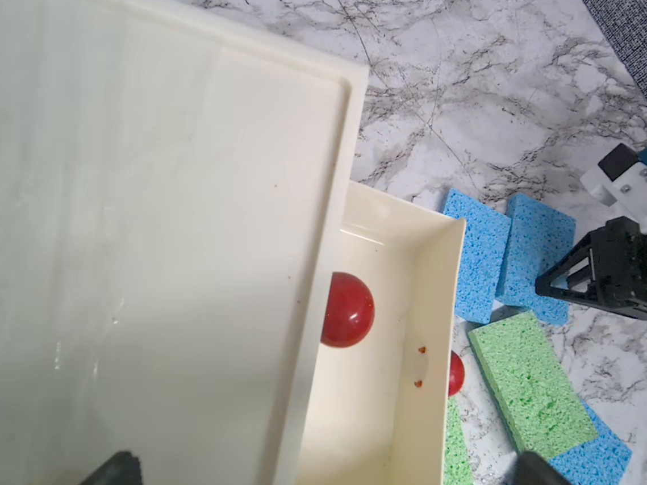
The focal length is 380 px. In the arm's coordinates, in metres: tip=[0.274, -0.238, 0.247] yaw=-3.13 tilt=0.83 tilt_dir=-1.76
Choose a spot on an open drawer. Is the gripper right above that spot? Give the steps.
Open drawer: at (375, 438)
Spot straight below the gripper: (305, 459)
Offset right in the image ~ 0.091 m
Offset up in the image ~ -0.011 m (measured in the arm's xy plane; from this camera angle, the point appears above the landing spot)
Image right, in the arm's axes = (cos(yaw), sin(yaw)) = (cos(-3.13), sin(-3.13)) = (-1.000, -0.012)
Image up, in the arm's axes = (-sin(yaw), cos(yaw)) = (0.012, -1.000)
Move = offset right * image right + offset up * image up = 0.091 * (-1.000, -0.012) + (-0.011) * (0.012, -1.000) = (-0.091, 0.010) m
Target = tip + move = (0.274, -0.238) + (-0.091, 0.010) = (0.183, -0.228) m
Length of the move = sqrt((-0.091)**2 + 0.010**2) = 0.092 m
Lined up (within 0.02 m)? 0.092 >= 0.02, so no
